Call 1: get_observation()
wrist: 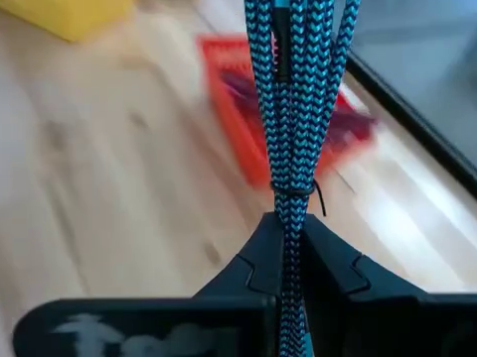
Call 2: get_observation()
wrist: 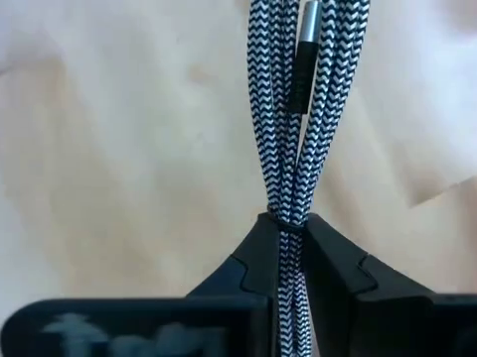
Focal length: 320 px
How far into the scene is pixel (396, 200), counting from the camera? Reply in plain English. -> Pixel (396, 200) lies at roughly 16 cm from the camera.
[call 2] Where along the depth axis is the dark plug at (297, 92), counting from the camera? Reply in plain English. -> The depth of the dark plug at (297, 92) is 9 cm.
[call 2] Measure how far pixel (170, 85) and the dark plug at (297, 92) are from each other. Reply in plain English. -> The real-world distance between pixel (170, 85) and the dark plug at (297, 92) is approximately 9 cm.
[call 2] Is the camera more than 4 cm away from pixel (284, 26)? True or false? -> true
